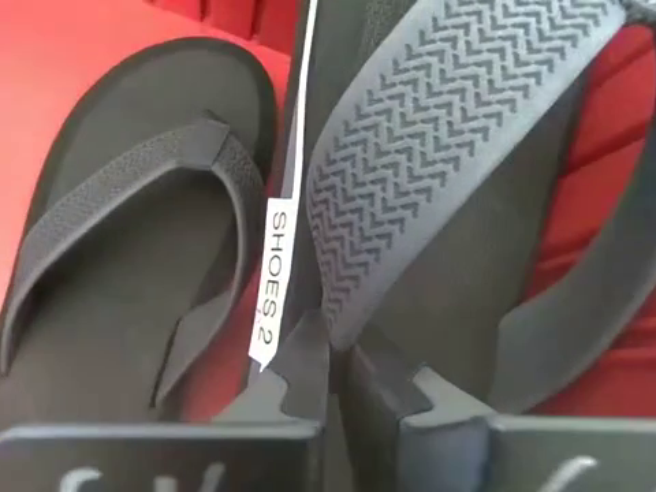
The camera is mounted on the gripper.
In camera coordinates, the spot at pixel (155,254) has a depth of 21.1 cm.
Between the spot at pixel (148,290) and the spot at pixel (412,185), the nearer to the camera turns out to be the spot at pixel (412,185).
In camera coordinates, the spot at pixel (368,380) has a depth of 7.6 cm.
The spot at pixel (204,376) is at a depth of 21.4 cm.
In camera coordinates, the spot at pixel (586,55) has a depth of 7.8 cm.
The depth of the spot at pixel (212,94) is 23.2 cm.
The segment joining the spot at pixel (586,55) and the spot at pixel (368,380) has a length of 6.6 cm.
